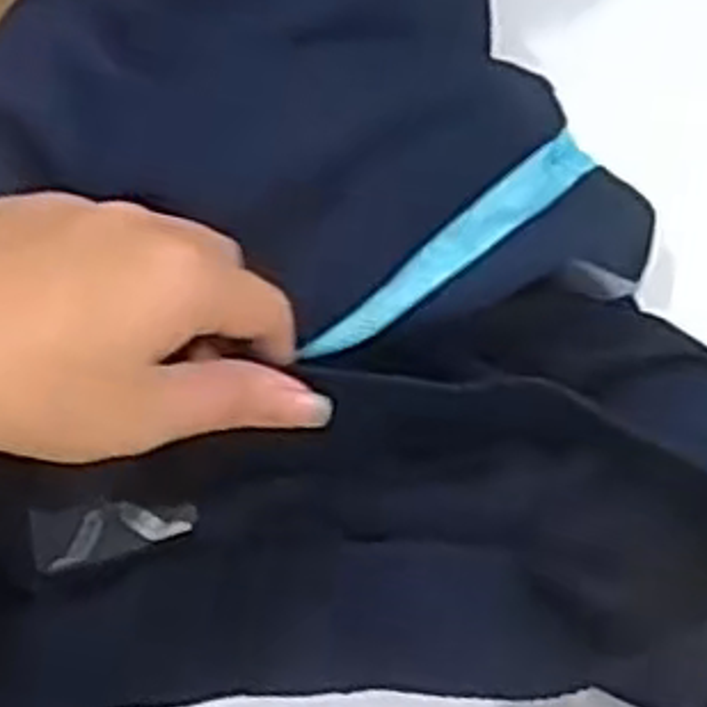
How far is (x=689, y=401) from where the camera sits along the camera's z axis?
1.413ft

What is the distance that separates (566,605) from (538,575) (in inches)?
0.49

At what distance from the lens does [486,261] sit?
42.1 centimetres

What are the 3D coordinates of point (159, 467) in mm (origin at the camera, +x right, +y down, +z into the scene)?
(-64, 37, 419)

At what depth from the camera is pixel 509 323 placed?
0.412 metres

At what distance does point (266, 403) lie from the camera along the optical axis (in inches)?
14.60

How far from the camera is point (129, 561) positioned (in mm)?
417

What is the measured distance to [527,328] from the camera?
1.355 feet

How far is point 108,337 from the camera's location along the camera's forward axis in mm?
332

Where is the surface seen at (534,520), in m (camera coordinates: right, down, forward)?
(0.057, 0.053, 0.418)

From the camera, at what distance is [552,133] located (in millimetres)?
477

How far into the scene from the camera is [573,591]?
0.417 m

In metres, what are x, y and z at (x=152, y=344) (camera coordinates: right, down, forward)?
(-0.054, -0.002, 0.341)
